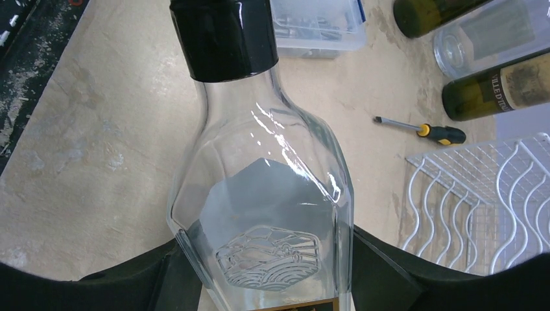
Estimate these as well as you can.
**Question:** With the origin at the black cap @ (224, 27) and x increasing to the right in the image, is the dark bottle @ (510, 87)'s x coordinate positive or negative?
**Answer:** positive

**Question:** Judged from the camera's view, is the sentence 'the dark bottle @ (510, 87) is not on the gripper's right' false or true?
**Answer:** false

**Question:** Suppose one were moved onto the camera's line of sight to the other, both keeping their distances. Which of the dark bottle @ (510, 87) or the black cap @ (224, 27) would do the blocking?
**Answer:** the black cap

**Question:** If a point cloud filter discards everything nearer than a cutoff distance, which of the dark bottle @ (510, 87) or the black cap @ (224, 27) could survive while the other is cut?
**Answer:** the dark bottle

